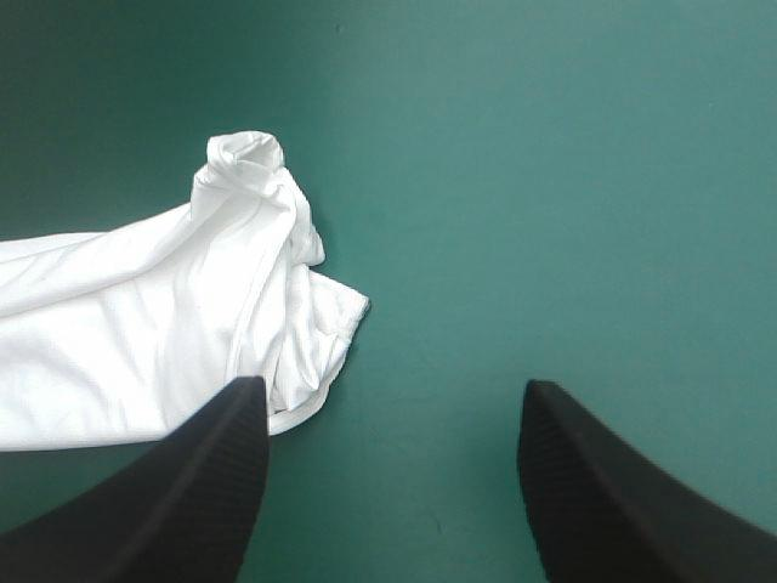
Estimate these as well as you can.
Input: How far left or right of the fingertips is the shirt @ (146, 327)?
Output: Left: 15.5cm
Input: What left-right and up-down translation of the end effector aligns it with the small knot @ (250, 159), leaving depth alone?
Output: Left: 8.1cm / up: 0.6cm
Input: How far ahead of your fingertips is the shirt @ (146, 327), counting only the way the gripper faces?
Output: 24.0cm
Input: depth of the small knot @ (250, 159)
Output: 34.9cm
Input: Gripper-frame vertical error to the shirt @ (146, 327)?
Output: Down: 10.0cm
